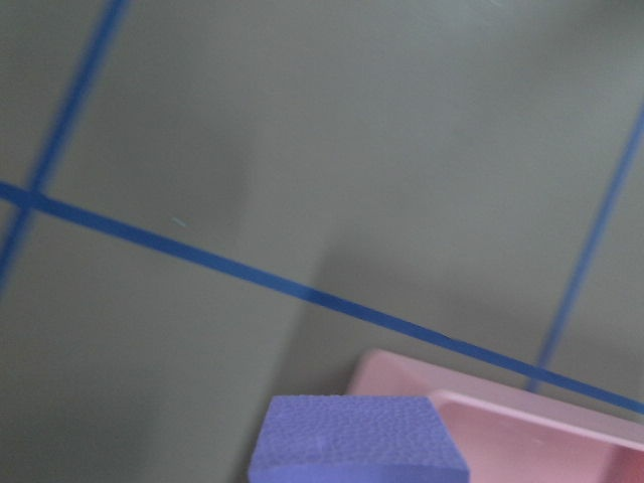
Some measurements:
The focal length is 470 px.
| camera distance pixel 596,101 minus pixel 240,315 | 2 inches |
| pixel 159,100 depth value | 11 inches |
| pixel 221,429 camera range | 13 inches |
| pixel 382,285-pixel 476,404 closer to camera | Pixel 476,404 |
